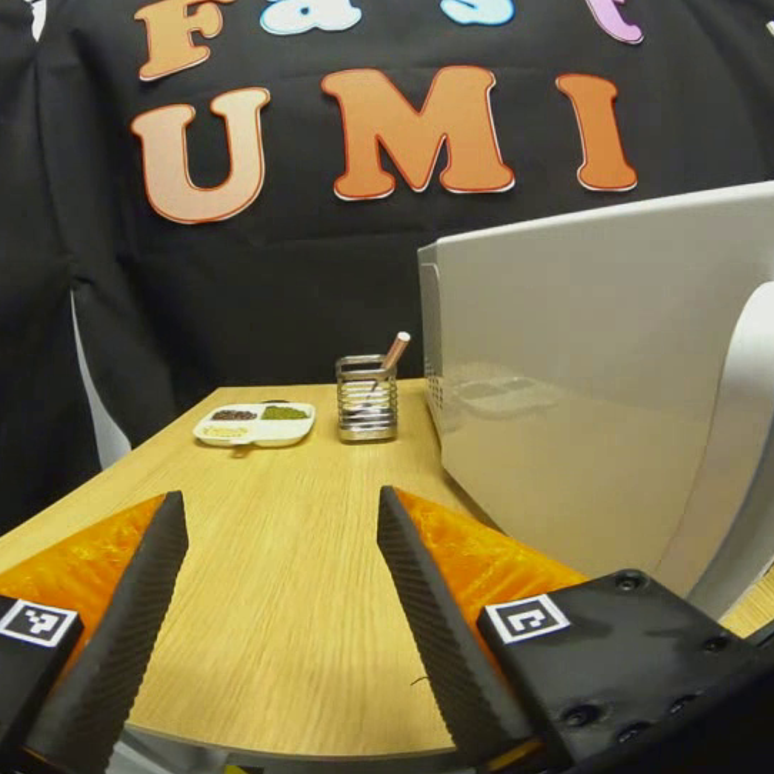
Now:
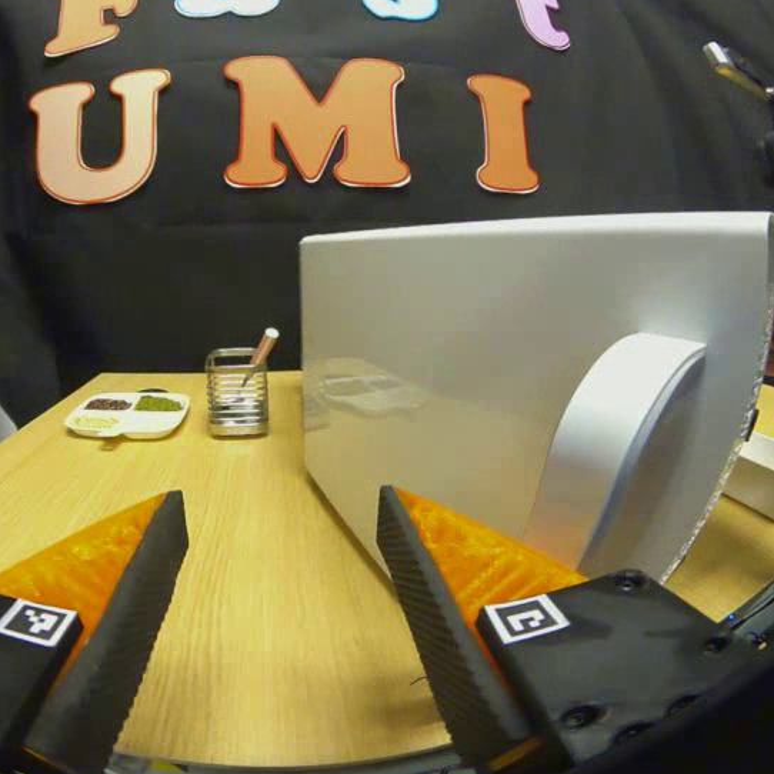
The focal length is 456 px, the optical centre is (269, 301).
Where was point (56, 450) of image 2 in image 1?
[186, 459]
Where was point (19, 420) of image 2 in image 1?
[135, 435]
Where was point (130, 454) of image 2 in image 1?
[261, 461]
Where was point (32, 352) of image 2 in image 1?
[147, 369]
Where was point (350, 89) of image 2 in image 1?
[445, 97]
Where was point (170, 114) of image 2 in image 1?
[274, 132]
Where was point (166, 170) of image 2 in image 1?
[275, 186]
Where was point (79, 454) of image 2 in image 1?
[209, 463]
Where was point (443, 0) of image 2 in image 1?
[517, 2]
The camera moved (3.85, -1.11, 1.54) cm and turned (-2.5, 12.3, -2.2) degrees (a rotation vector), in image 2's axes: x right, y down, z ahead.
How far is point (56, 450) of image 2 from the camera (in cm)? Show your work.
In image 1: (186, 459)
Lens distortion: too large to triangulate
Depth by eye ≈ 50.0 cm
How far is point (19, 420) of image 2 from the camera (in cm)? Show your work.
In image 1: (135, 435)
Lens distortion: too large to triangulate
Depth by eye ≈ 94.8 cm
